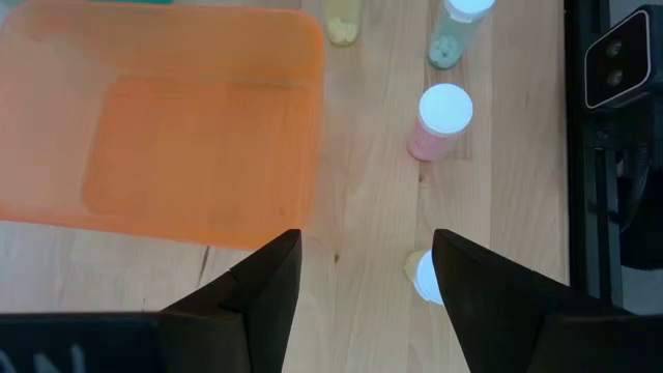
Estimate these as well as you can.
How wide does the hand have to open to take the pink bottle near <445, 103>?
0.023 metres
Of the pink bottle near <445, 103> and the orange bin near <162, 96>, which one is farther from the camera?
the orange bin
